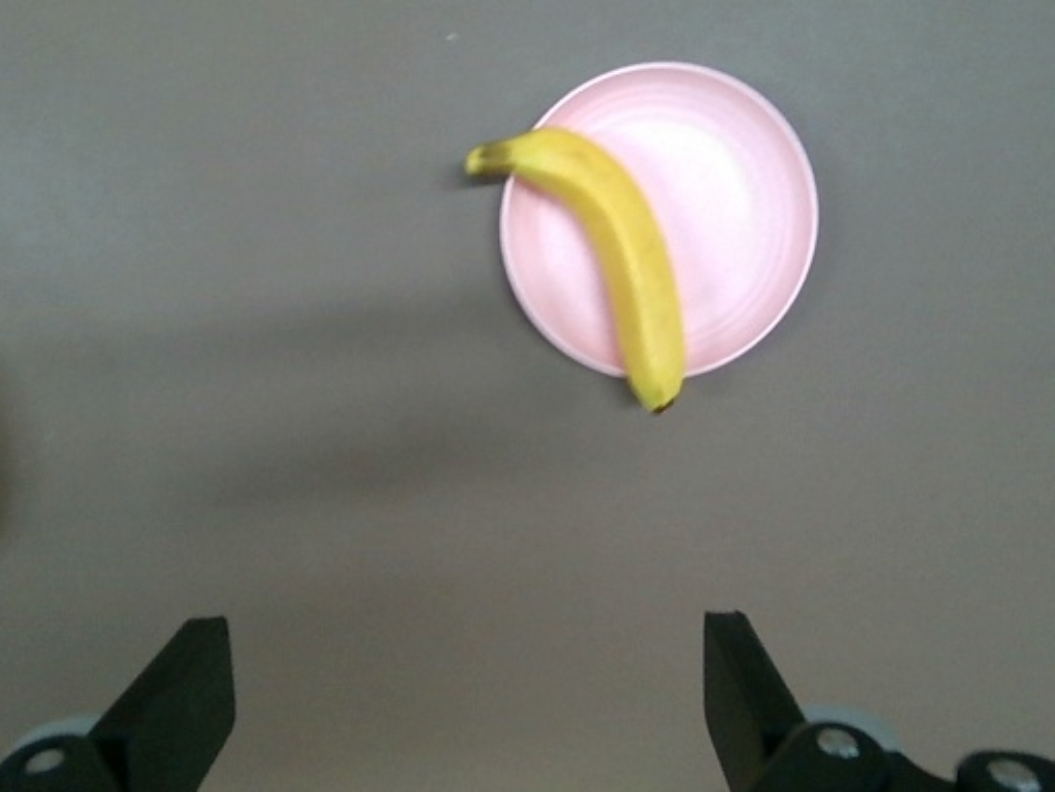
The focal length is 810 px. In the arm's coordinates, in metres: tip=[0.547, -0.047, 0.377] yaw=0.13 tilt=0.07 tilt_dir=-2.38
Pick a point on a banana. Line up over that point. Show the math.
Banana: pixel (616, 258)
Spot straight below the gripper: (532, 333)
Offset right in the picture ≈ 0.054 m
Offset up in the picture ≈ 0.052 m
Picture right, in the arm's axes = (cos(yaw), sin(yaw)) = (cos(0.13), sin(0.13)) = (0.992, 0.130)
Picture up, in the arm's axes = (-sin(yaw), cos(yaw)) = (-0.130, 0.992)
Move = offset right × picture right + offset up × picture up = 0.054 × (0.992, 0.130) + 0.052 × (-0.130, 0.992) = (0.047, 0.059) m
New position = tip + move = (0.547, -0.047) + (0.047, 0.059) = (0.594, 0.012) m
Length of the move = √(0.047² + 0.059²) = 0.075 m
Already lined up (within 0.02 m)? 0.075 ≥ 0.02, so no
